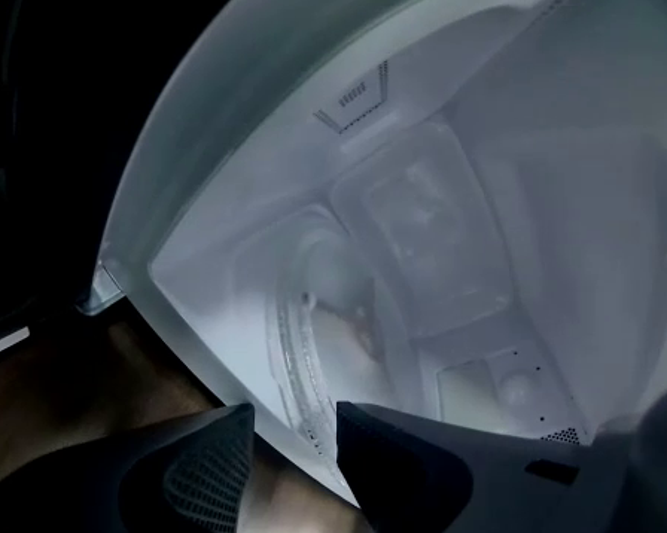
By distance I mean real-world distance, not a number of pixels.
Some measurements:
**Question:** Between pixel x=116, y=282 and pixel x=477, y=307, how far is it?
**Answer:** ~15.3 in

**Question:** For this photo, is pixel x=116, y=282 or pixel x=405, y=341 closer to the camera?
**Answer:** Pixel x=116, y=282

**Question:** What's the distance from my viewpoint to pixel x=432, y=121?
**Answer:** ~9.3 in

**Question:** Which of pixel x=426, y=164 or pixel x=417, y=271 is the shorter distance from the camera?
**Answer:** Pixel x=426, y=164

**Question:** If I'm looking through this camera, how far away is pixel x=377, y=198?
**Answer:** ~11.8 in

